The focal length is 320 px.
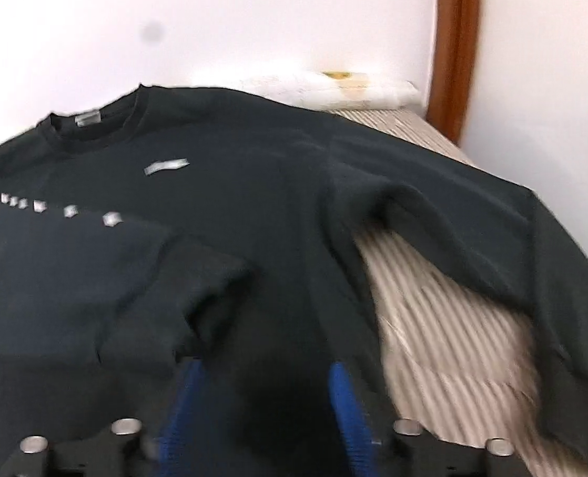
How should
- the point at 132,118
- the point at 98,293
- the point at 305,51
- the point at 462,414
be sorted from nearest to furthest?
the point at 462,414 → the point at 98,293 → the point at 132,118 → the point at 305,51

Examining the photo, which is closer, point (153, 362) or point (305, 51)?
point (153, 362)

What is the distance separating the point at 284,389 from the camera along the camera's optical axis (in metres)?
0.146

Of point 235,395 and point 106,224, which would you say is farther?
point 106,224

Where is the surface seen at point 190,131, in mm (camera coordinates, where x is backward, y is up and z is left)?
(-357, 129, 118)

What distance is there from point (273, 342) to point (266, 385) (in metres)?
0.024

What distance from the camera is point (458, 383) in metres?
0.162

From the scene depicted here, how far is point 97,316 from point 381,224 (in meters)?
0.217

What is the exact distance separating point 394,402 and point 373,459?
10.6 centimetres

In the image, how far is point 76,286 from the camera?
186mm

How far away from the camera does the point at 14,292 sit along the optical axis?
0.181 meters

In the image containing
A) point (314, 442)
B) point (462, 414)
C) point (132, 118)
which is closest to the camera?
point (314, 442)

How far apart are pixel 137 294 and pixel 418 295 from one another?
183 mm

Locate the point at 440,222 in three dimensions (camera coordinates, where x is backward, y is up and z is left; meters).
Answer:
(-0.201, 0.013, -0.097)

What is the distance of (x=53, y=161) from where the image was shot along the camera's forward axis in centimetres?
34.0

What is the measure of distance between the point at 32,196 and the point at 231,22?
0.378m

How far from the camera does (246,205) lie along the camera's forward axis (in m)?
0.238

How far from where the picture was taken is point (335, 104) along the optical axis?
17.98 inches

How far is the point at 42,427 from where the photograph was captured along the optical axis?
0.353 ft

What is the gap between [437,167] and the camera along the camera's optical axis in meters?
0.293

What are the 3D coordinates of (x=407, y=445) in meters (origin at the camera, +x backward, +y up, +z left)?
(-0.064, -0.049, -0.029)

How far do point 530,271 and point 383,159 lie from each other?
6.50 inches

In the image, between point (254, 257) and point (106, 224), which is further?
point (106, 224)
